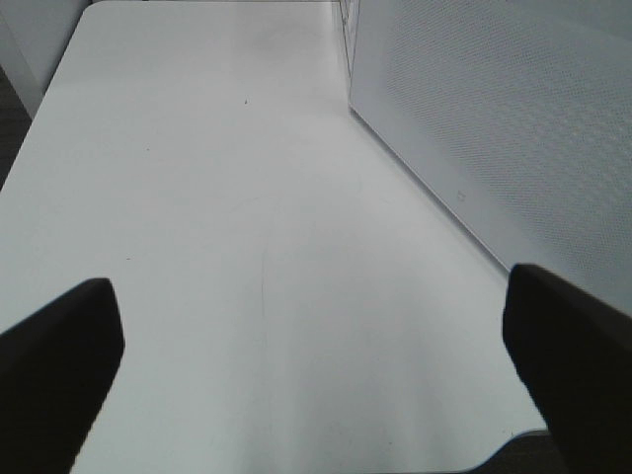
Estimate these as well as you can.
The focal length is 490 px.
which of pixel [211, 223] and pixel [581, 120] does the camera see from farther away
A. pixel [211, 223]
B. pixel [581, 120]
A
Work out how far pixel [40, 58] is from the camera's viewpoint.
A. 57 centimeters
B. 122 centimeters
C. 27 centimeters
A
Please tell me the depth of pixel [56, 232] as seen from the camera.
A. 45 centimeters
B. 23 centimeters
A
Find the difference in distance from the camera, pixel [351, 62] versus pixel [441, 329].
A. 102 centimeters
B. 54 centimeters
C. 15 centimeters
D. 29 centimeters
C
